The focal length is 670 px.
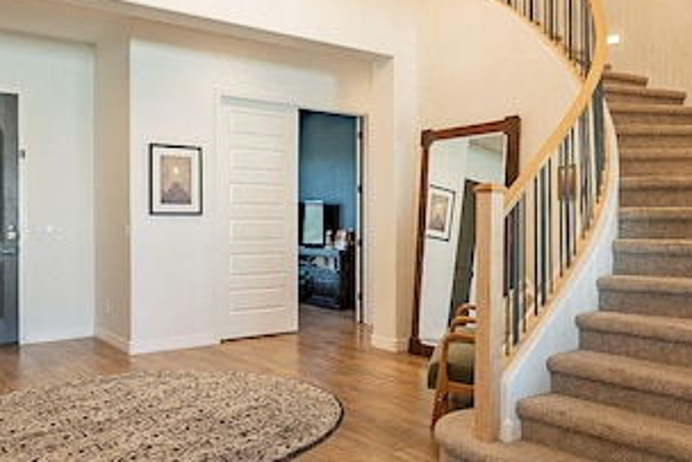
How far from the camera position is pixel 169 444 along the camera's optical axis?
3554 millimetres

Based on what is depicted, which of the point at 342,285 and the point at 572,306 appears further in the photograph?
the point at 342,285

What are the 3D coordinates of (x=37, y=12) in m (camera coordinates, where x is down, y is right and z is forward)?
(-1.75, -2.45, 5.44)

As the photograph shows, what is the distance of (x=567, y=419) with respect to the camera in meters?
2.90

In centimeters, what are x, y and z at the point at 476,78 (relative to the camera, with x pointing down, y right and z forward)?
(-126, 109, 546)

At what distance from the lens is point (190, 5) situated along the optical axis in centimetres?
467

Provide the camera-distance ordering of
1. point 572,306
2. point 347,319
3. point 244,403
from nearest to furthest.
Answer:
point 572,306, point 244,403, point 347,319

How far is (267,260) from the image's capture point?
6850 mm

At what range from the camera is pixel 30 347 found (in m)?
6.26

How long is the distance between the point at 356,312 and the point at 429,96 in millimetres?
3027

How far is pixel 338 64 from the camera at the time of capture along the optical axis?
691cm

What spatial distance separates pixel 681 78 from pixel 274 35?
3.26 m

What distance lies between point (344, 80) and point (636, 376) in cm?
497

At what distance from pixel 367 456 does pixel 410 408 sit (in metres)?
0.84

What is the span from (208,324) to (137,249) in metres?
0.98

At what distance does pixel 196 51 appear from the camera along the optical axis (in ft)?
20.5

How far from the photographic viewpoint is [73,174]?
6646 mm

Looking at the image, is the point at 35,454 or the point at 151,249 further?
the point at 151,249

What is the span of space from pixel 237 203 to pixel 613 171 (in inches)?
154

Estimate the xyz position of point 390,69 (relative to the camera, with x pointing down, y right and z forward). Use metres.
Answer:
(-1.44, 0.40, 5.92)

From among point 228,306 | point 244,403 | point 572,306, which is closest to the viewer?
point 572,306

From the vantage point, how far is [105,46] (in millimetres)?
6421

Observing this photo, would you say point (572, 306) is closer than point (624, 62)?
Yes
